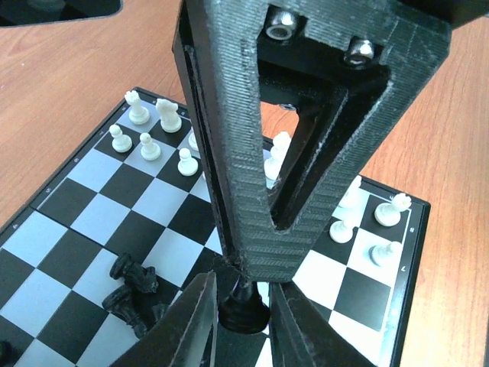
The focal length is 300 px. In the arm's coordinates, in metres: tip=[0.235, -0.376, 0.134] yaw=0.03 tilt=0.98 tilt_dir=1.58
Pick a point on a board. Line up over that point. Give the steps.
Board: pixel (84, 218)
Going straight down, the gripper lands at: (243, 292)
Offset right in the image: about -0.114 m
Offset up in the image: about 0.072 m
Image right, in the arm's axes = (cos(yaw), sin(yaw)) = (cos(0.03), sin(0.03)) = (1.000, 0.030)
Image up, in the arm's axes = (-sin(yaw), cos(yaw)) = (-0.030, 1.000)
Move = offset right * image right + offset up * image up = -0.114 * (1.000, 0.030) + 0.072 * (-0.030, 1.000) = (-0.116, 0.069) m
Target = tip + move = (0.235, -0.376) + (-0.116, 0.069) = (0.119, -0.307) m
Length of the move = sqrt((-0.116)^2 + 0.069^2) = 0.135 m
Lined up already (within 0.02 m)? 0.135 >= 0.02, so no
